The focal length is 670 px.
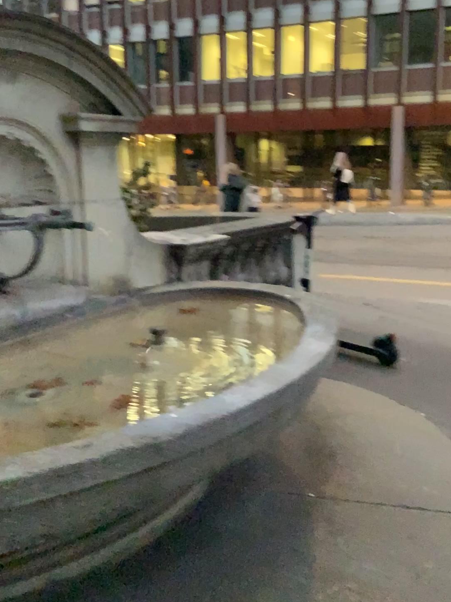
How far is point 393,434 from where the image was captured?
380 cm

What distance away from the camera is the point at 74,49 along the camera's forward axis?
324cm

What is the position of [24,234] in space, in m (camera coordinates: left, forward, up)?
(1.01, 3.35, 0.33)

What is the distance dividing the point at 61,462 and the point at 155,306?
2.36 metres

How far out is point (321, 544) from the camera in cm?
279

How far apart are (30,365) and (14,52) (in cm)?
152

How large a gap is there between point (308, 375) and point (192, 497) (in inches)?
35.0

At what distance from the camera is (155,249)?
421 centimetres

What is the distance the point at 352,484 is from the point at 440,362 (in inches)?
80.7

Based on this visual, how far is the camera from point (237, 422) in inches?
91.5

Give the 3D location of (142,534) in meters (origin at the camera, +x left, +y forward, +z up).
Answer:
(0.32, 2.69, -0.91)

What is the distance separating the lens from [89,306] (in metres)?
3.69

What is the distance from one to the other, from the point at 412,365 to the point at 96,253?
2.53 meters

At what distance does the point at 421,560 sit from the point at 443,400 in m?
1.78

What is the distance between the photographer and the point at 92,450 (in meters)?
1.92

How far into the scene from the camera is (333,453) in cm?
358

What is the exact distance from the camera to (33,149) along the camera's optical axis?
330 centimetres

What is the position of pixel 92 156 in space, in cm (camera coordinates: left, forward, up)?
(72, 360, 79)
